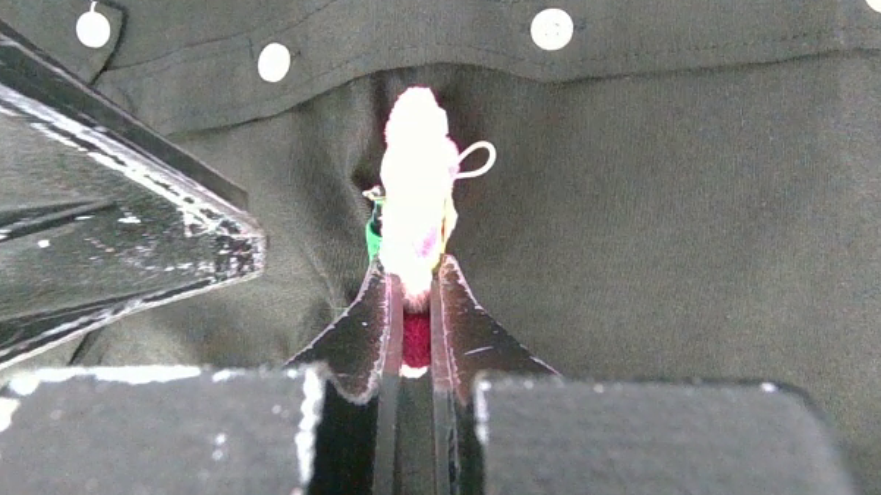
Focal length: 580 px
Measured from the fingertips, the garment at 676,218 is 73 mm away.
